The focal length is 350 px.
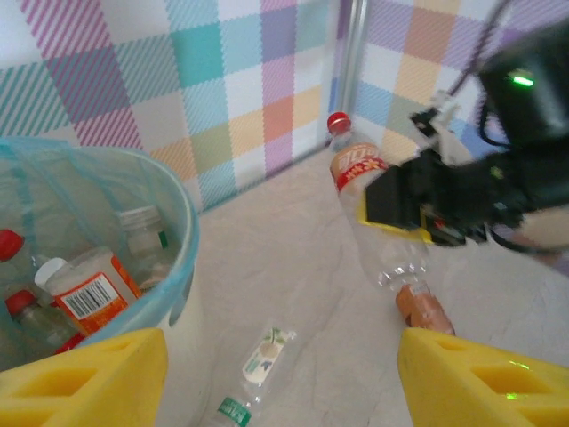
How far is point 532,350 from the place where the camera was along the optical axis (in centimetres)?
51.8

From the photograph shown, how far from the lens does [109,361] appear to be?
7.1cm

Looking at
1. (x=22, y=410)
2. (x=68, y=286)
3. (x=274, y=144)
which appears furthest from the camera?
(x=274, y=144)

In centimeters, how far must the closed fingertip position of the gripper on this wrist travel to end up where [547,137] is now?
23.7

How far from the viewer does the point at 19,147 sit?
0.34 meters

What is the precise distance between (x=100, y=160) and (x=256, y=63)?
15.62 inches

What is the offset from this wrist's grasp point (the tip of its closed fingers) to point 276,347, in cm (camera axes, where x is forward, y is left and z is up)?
(36.2, 0.4, -13.8)

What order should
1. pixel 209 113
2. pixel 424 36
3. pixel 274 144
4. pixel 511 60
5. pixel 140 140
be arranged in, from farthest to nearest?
pixel 274 144, pixel 424 36, pixel 209 113, pixel 140 140, pixel 511 60

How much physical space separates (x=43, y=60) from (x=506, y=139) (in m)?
0.51

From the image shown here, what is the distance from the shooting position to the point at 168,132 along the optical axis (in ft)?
1.98

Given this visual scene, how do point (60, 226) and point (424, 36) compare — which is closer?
point (60, 226)

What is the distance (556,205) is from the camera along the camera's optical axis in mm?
251

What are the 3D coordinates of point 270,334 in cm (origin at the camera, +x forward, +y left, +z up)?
(46.9, 1.2, -16.0)

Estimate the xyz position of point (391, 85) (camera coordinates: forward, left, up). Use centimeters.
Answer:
(78.5, -25.3, 29.1)

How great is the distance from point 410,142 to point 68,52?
2.256 ft

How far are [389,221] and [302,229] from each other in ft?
1.29

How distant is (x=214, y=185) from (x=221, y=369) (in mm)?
382

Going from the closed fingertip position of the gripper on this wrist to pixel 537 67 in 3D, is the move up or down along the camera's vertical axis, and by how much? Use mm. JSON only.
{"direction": "up", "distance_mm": 125}

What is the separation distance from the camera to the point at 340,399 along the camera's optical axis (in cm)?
46.3

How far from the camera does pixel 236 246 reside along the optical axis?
661 mm

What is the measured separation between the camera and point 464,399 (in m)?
0.06

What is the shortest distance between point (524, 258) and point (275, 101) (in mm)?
574

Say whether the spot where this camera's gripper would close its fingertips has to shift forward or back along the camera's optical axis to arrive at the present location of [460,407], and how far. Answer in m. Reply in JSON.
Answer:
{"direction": "back", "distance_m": 0.030}

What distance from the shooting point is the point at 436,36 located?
26.17 inches

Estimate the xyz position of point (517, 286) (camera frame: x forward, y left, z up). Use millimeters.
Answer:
(601, -415, -126)

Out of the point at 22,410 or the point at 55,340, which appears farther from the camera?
the point at 55,340

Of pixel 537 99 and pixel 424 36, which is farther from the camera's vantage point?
pixel 424 36
